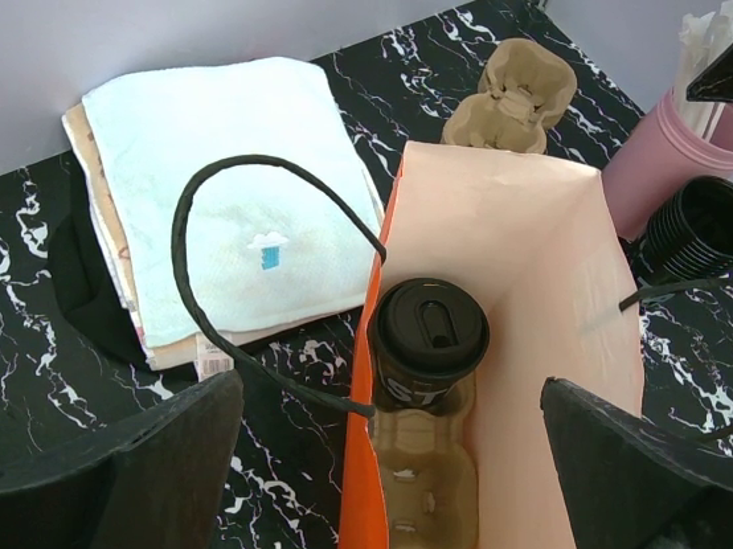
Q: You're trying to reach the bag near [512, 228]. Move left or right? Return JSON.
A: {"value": "right"}
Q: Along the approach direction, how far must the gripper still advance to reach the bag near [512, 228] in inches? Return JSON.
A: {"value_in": 7.2}
